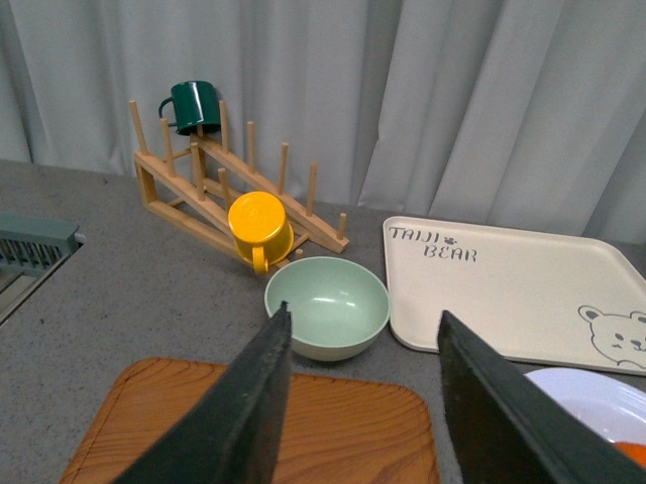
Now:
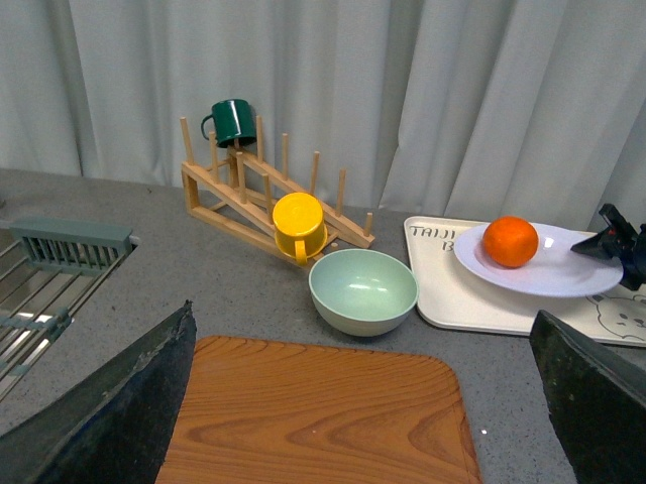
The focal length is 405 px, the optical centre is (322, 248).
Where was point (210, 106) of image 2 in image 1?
[169, 88]
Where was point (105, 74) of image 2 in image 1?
[48, 47]
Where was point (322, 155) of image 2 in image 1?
[293, 146]
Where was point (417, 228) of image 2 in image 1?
[397, 229]
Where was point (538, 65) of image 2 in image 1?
[536, 51]
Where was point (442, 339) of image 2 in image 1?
[416, 363]
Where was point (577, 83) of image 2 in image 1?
[579, 73]
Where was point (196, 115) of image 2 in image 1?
[155, 98]
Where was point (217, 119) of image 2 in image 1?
[177, 103]
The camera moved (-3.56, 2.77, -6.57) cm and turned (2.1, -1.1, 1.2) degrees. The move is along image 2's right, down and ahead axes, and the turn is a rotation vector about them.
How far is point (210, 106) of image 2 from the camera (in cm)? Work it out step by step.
In image 1: (169, 88)
Lens distortion: small
With the camera's turn undone = (169, 88) rotated by (-2.1, 1.1, -1.2) degrees = (177, 109)
Parallax in x = 177 - 210 = -33 px
Pixels from centre = 177 - 322 = -145 px
Depth = (focal length × move right - pixels from centre × move ahead) / parallax = (405 × (-3.56) - (-145) × (-6.57)) / (-33) = (-1441.8 - 952.65) / (-33) = -2394.45 / (-33) = 72.6 cm
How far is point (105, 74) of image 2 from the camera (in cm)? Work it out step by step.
In image 1: (48, 47)
Lens distortion: small
With the camera's turn undone = (48, 47) rotated by (-2.1, 1.1, -1.2) degrees = (60, 73)
Parallax in x = 60 - 105 = -45 px
Pixels from centre = 60 - 322 = -262 px
Depth = (focal length × move right - pixels from centre × move ahead) / parallax = (405 × (-3.56) - (-262) × (-6.57)) / (-45) = (-1441.8 - 1721.34) / (-45) = -3163.14 / (-45) = 70.3 cm
